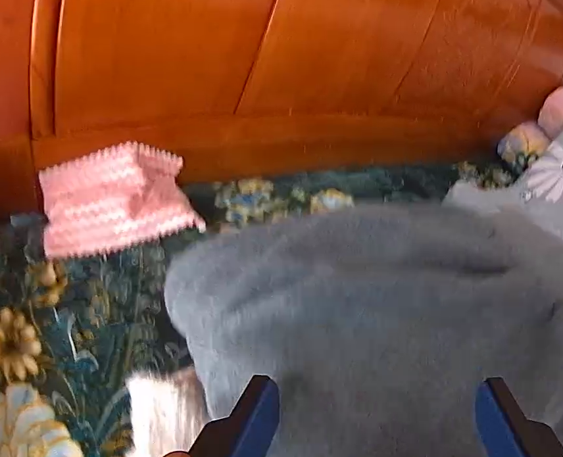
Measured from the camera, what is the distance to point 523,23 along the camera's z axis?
735 mm

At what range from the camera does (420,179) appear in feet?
2.72

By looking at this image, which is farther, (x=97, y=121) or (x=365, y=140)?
(x=365, y=140)

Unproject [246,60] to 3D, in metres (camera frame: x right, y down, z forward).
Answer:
(-0.060, -0.247, 0.560)

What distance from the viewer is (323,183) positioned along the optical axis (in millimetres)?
726

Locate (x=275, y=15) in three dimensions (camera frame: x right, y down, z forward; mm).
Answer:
(-24, -307, 528)

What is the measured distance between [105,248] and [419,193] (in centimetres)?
59.5

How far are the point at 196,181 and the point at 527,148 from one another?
2.813 feet

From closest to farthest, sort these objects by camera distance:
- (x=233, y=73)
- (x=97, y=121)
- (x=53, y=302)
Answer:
(x=53, y=302) < (x=97, y=121) < (x=233, y=73)

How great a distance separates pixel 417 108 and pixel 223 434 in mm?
816

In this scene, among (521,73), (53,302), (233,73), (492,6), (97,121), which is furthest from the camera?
(521,73)

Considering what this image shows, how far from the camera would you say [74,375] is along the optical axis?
0.37 metres

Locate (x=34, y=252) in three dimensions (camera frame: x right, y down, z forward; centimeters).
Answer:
(-33.1, 2.1, 46.2)

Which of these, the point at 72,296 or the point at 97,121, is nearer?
the point at 72,296

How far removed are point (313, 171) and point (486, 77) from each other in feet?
1.58

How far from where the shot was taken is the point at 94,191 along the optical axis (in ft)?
1.70

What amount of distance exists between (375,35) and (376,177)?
285mm

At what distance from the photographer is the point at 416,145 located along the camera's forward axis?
860mm

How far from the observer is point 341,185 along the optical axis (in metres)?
0.73

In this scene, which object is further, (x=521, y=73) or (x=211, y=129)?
(x=521, y=73)

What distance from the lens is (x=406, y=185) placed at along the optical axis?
2.599 feet

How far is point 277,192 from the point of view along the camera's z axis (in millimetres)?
679

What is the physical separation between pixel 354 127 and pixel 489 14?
0.39 m
